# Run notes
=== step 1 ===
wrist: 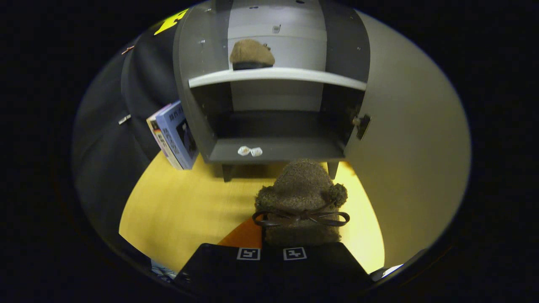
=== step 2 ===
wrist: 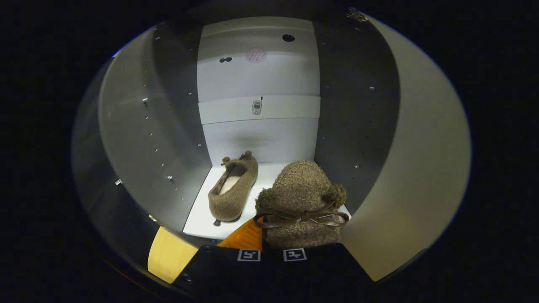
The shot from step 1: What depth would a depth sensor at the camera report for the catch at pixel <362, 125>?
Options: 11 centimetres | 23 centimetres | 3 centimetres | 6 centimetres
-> 23 centimetres
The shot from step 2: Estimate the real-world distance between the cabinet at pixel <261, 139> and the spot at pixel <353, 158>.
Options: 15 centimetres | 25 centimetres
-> 25 centimetres
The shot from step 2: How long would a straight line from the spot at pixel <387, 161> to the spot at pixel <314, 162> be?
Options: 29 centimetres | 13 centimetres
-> 29 centimetres
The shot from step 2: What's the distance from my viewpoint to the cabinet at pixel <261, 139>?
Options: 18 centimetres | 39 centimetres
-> 39 centimetres
